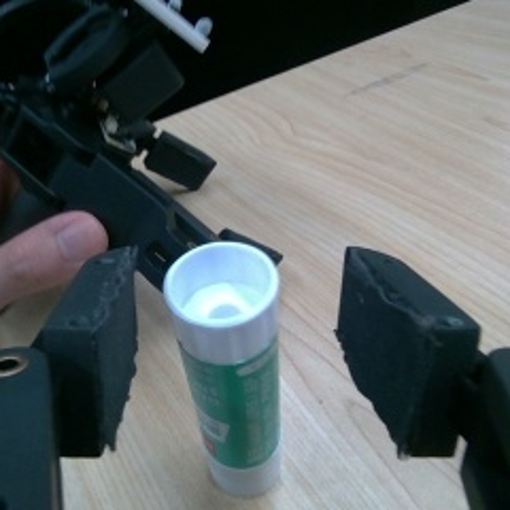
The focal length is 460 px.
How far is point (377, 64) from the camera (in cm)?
39.6
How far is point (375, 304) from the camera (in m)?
0.085
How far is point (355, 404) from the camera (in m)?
0.177
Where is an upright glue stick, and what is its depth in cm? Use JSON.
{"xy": [228, 360], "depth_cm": 10.1}
